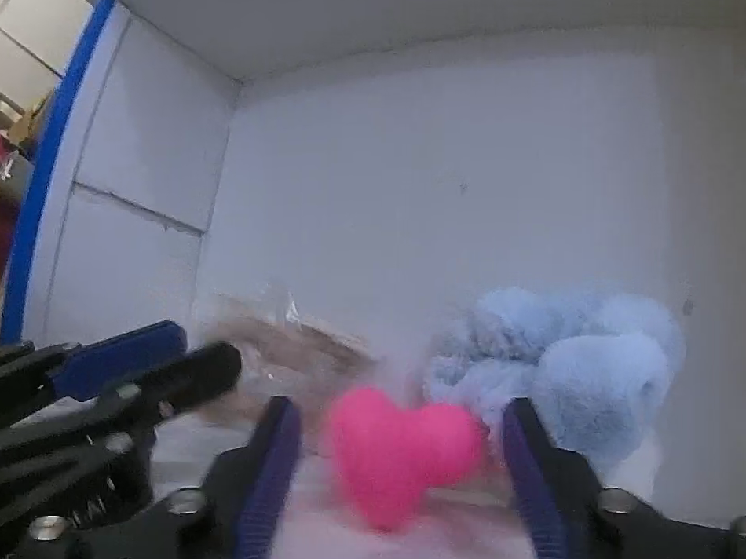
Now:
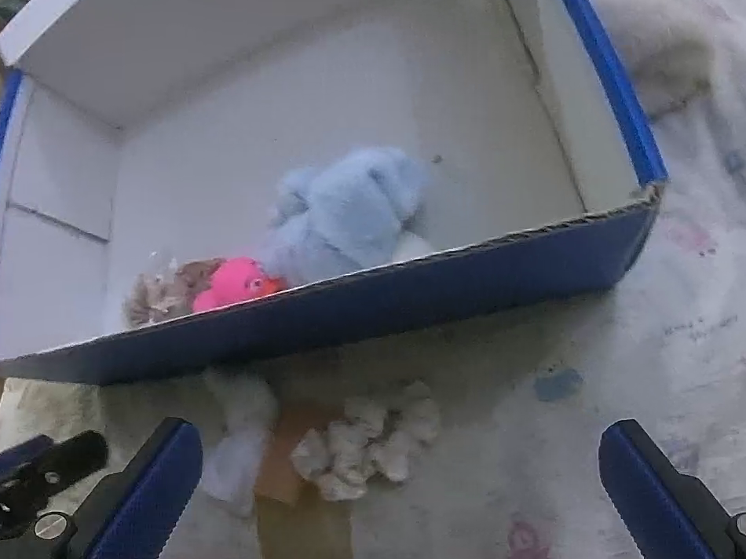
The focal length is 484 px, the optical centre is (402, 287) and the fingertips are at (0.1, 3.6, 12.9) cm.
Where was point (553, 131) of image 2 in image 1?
out of view
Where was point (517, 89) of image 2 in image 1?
out of view
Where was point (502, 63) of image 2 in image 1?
out of view
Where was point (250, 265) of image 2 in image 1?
[419, 429]
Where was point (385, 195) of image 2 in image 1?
[646, 408]
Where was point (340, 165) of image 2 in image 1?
[596, 344]
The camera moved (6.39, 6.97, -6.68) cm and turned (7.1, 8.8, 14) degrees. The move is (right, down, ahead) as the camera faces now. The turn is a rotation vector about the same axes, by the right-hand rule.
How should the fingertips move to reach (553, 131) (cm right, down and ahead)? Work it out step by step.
Match in image 1: out of view, so can't triangulate
Estimated depth ≈ 22.1 cm
Right of the camera ≈ 7.4 cm
Down from the camera ≈ -7.7 cm
Offset = (right, down, depth) − fingertips = (7.4, -7.7, 22.1) − (0.1, 3.6, 12.9) = (7.3, -11.3, 9.2) cm
Between the fingers? no
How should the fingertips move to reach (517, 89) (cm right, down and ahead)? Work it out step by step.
Match in image 1: out of view, so can't triangulate
Estimated depth ≈ 23.2 cm
Right of the camera ≈ 6.0 cm
Down from the camera ≈ -10.4 cm
Offset = (right, down, depth) − fingertips = (6.0, -10.4, 23.2) − (0.1, 3.6, 12.9) = (5.9, -14.0, 10.3) cm
Between the fingers? no
